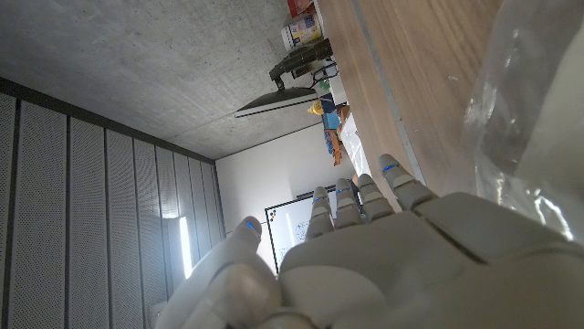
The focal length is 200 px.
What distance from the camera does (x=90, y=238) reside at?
47.30 inches

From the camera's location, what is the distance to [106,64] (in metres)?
1.09

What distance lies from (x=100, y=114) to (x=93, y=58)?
53.0 centimetres

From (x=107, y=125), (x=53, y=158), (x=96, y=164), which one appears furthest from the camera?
(x=107, y=125)

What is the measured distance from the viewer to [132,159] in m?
1.58

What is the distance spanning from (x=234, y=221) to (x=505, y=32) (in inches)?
99.85

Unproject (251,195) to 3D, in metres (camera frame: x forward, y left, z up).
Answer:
(2.455, 0.505, -0.228)

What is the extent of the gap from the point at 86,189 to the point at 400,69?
1742 mm

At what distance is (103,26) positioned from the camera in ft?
3.02

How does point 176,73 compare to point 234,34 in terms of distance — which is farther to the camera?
point 176,73

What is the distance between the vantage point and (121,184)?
1.46 m

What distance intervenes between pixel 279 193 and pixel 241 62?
1.40 metres

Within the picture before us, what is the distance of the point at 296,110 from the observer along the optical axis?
6.709ft

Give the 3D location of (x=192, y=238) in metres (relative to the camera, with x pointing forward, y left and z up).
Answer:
(1.918, 0.957, -0.560)

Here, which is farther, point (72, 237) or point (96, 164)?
point (96, 164)

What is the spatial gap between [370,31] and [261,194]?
2270 millimetres

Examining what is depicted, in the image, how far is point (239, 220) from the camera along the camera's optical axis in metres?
2.42

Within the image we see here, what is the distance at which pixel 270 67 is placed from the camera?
1.41m

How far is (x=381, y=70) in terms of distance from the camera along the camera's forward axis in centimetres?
23.7

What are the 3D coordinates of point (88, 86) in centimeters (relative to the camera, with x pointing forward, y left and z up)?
(118.8, 120.3, 47.6)

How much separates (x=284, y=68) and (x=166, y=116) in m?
1.18

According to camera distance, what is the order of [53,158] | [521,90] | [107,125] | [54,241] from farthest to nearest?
[107,125], [53,158], [54,241], [521,90]

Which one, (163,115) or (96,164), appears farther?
(163,115)
